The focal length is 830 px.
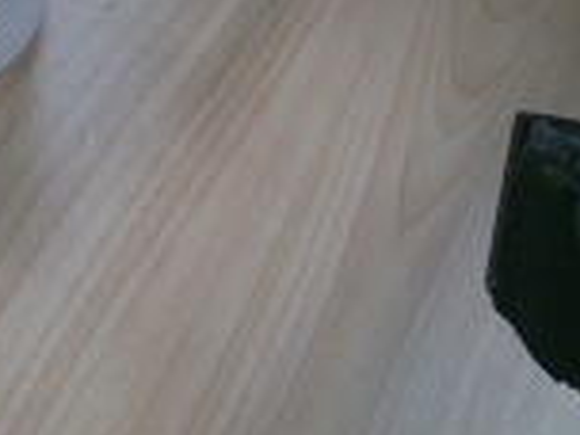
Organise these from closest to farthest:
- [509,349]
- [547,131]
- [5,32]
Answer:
[547,131] → [5,32] → [509,349]

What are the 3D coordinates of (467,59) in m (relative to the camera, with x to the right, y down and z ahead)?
(0.049, -0.045, 0.251)

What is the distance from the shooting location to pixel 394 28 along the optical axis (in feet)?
0.805

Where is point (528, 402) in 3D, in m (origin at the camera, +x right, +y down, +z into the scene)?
(0.054, 0.043, 0.220)

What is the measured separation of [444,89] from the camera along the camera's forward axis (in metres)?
0.244

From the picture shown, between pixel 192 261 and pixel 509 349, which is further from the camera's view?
pixel 509 349

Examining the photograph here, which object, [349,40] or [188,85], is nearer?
[188,85]

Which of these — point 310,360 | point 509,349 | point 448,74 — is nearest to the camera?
point 310,360

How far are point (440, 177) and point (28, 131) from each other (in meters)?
0.109

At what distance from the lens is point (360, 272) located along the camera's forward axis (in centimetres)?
21.6

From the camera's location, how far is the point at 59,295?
186 mm

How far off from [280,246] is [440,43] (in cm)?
8.2

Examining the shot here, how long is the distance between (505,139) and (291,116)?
0.061m

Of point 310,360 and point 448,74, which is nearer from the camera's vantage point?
point 310,360

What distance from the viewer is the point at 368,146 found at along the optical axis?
0.750 feet

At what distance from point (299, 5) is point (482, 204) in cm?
7.2

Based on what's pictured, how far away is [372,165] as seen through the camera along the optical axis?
0.227 meters

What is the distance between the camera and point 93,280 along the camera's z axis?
7.47 inches

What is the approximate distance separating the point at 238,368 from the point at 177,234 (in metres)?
0.034

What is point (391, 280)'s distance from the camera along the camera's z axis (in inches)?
8.58

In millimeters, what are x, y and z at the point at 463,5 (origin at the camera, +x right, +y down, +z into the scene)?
(49, -62, 257)

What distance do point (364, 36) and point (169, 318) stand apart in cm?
10.0

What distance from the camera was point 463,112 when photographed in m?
0.244
